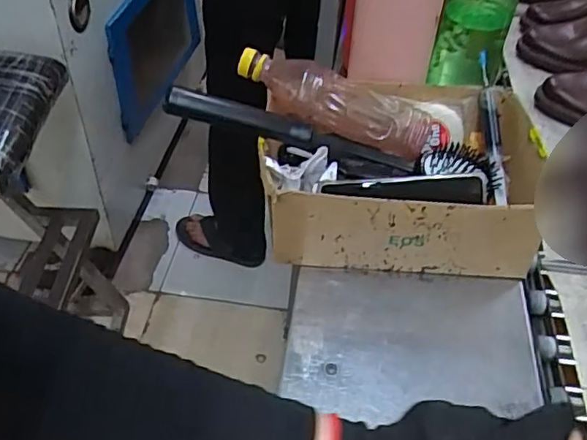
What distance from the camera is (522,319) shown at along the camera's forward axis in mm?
597

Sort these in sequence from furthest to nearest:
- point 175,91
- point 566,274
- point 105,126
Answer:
1. point 105,126
2. point 566,274
3. point 175,91

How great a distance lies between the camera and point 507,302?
1.989ft

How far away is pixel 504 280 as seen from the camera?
2.009 ft

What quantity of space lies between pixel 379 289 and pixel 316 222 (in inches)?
4.07

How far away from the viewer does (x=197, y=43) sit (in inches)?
67.64

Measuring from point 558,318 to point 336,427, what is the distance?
14.18 inches

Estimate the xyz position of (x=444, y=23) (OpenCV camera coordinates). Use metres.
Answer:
(0.182, -0.239, 0.713)

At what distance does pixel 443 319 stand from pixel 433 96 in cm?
25.4

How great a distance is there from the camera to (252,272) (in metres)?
1.49

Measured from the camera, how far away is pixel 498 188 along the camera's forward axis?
0.63 meters

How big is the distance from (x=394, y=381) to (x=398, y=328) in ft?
0.19

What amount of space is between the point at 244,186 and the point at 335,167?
0.78 meters

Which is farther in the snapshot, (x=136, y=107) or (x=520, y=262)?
(x=136, y=107)

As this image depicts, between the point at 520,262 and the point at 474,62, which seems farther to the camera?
the point at 474,62

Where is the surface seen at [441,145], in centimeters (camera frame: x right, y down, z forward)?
(16.3, -8.1, 64.6)

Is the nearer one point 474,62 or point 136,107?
point 474,62

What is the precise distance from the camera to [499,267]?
0.60m

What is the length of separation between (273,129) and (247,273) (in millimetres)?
934

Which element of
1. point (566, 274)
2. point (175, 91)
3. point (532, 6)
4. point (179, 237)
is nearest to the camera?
point (175, 91)

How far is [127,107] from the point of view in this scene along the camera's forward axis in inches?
54.27

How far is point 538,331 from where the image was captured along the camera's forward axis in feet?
1.97

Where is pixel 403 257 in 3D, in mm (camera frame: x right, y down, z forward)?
(110, 38, 591)
